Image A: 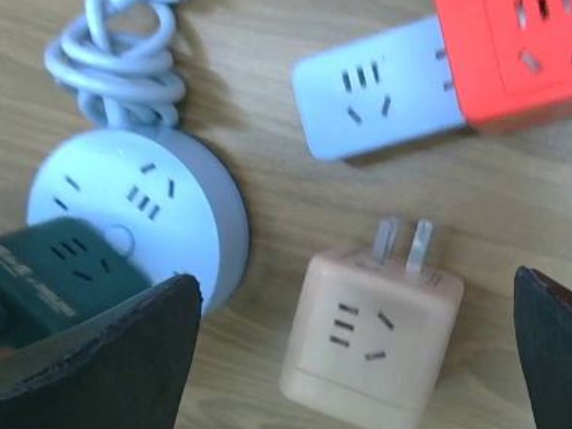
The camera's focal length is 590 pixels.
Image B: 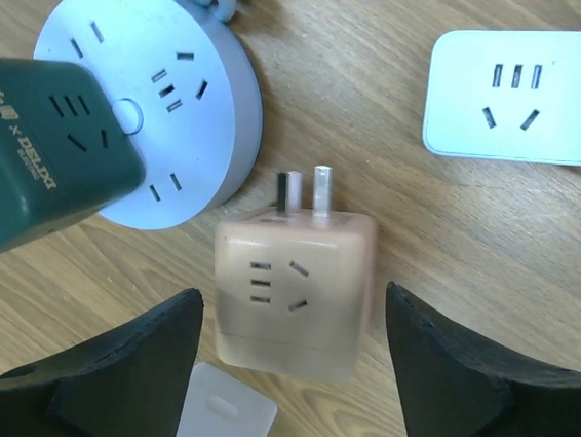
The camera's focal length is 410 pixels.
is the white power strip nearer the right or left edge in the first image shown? right
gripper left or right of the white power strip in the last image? left
